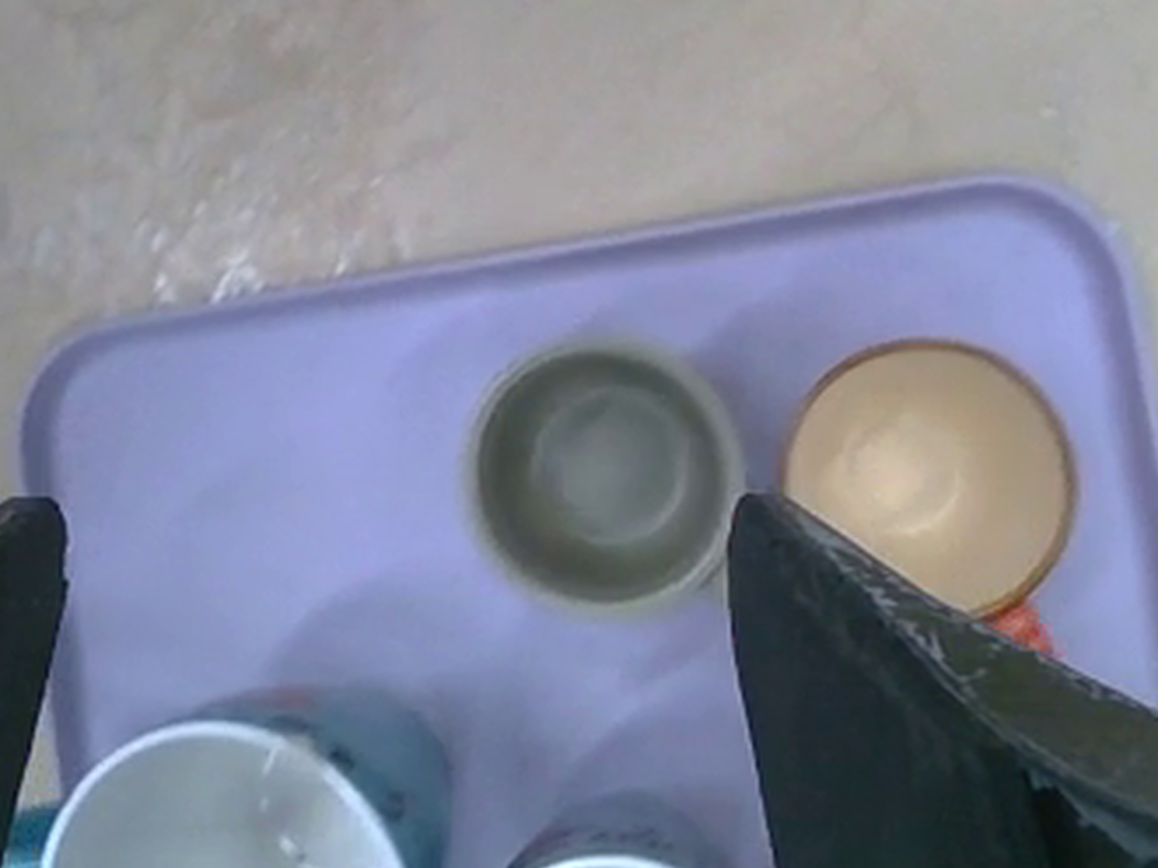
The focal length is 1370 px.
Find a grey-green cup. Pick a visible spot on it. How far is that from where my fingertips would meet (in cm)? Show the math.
Where the fingertips would meet: at (393, 528), depth ≈ 14.8 cm
Grey-green cup: at (603, 453), depth ≈ 36.7 cm
Forward = object depth - fingertip depth = 36.7 - 14.8 = 21.9 cm
Right of the fingertips ≈ 4.4 cm
Down from the fingertips ≈ 1.7 cm
Total distance = √(forward² + right² + down²) = √(21.9² + 4.4² + 1.7²) = 22.4 cm
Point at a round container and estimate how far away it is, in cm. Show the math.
Pixel: (928, 446)
Opposite edges: (824, 382), (1066, 543)
Apparent size = √((1066 - 824)² + (543 - 382)²) = 291 px
Actual size ≈ 6.3 cm
Depth = focal length × actual size / apparent size = 1370 × 6.3 / 291 = 29.7 cm
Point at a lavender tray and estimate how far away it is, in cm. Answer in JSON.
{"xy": [246, 460], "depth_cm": 39.0}
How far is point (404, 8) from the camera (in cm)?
39.5
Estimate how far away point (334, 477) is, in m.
0.385
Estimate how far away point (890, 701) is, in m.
0.095
